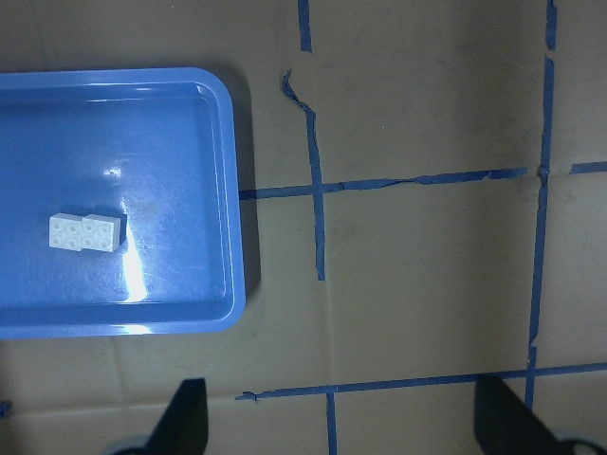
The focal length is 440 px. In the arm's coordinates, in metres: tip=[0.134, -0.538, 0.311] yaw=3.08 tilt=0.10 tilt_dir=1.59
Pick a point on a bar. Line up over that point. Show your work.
Bar: at (86, 232)
Spot straight below the gripper: (315, 225)
Error right in the picture ~ -0.232 m
Error up in the picture ~ 0.002 m
Picture right, in the arm's axes = (cos(yaw), sin(yaw)) = (cos(3.08), sin(3.08)) = (-0.998, 0.062)
Picture up, in the arm's axes = (-sin(yaw), cos(yaw)) = (-0.062, -0.998)
Move = error right * picture right + error up * picture up = -0.232 * (-0.998, 0.062) + 0.002 * (-0.062, -0.998) = (0.231, -0.016) m
Goal = tip + move = (0.134, -0.538) + (0.231, -0.016) = (0.365, -0.554) m
Distance to move = sqrt(0.231**2 + (-0.016)**2) = 0.232 m
Lined up before the move (within 0.02 m)? 0.232 >= 0.02, so no
